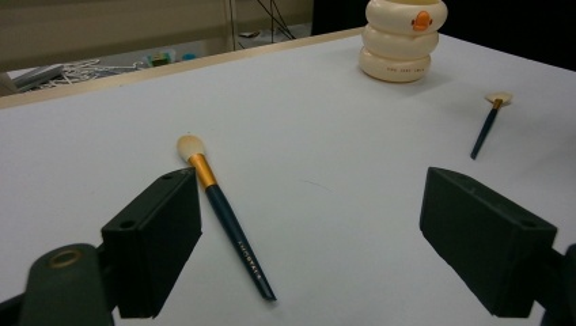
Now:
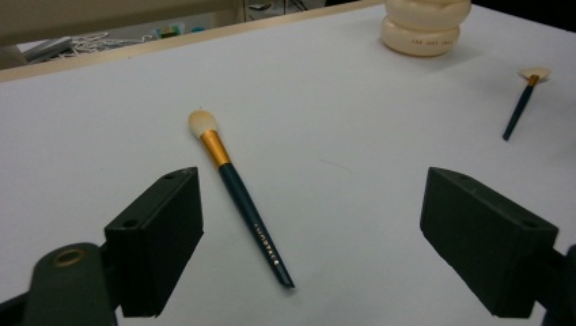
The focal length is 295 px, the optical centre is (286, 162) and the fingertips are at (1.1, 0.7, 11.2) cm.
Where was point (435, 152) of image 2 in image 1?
[410, 171]
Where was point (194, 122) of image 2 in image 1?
[183, 146]
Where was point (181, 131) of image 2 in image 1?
[170, 154]
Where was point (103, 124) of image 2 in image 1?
[94, 148]
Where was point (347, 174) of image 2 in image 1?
[327, 193]
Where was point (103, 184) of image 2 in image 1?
[93, 204]
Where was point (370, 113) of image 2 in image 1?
[349, 135]
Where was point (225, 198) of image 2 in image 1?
[212, 218]
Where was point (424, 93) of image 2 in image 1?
[399, 116]
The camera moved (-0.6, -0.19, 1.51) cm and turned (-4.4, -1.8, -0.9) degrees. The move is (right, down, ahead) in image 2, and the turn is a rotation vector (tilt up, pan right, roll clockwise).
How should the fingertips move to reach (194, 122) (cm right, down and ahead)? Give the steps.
Same point in image 1: (183, 146)
Lens distortion: small
Corrected for the turn = (183, 146) rotated by (4.4, 1.8, 0.9) degrees = (193, 122)
Parallax in x = 193 - 194 = -1 px, too small to triangulate
Estimated depth ≈ 26.2 cm
Right of the camera = (x - centre x) × depth / focal length = (194 - 286) × 26.2 / 295 = -8.2 cm
Down from the camera = (y - centre y) × depth / focal length = (122 - 162) × 26.2 / 295 = -3.6 cm
From the fingertips = (right, down, depth) - fingertips = (-8.2, -3.6, 26.2) - (1.1, 0.7, 11.2) = (-9.3, -4.3, 15.0) cm
Would closing now pinch that exact spot? no
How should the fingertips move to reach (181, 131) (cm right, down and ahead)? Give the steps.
Same point in image 1: (170, 154)
Lens distortion: small
Corrected for the turn = (170, 154) rotated by (4.4, 1.8, 0.9) degrees = (180, 130)
Parallax in x = 180 - 181 = -1 px, too small to triangulate
Estimated depth ≈ 26.9 cm
Right of the camera = (x - centre x) × depth / focal length = (181 - 286) × 26.9 / 295 = -9.6 cm
Down from the camera = (y - centre y) × depth / focal length = (131 - 162) × 26.9 / 295 = -2.8 cm
From the fingertips = (right, down, depth) - fingertips = (-9.6, -2.8, 26.9) - (1.1, 0.7, 11.2) = (-10.7, -3.5, 15.7) cm
Would closing now pinch that exact spot? no
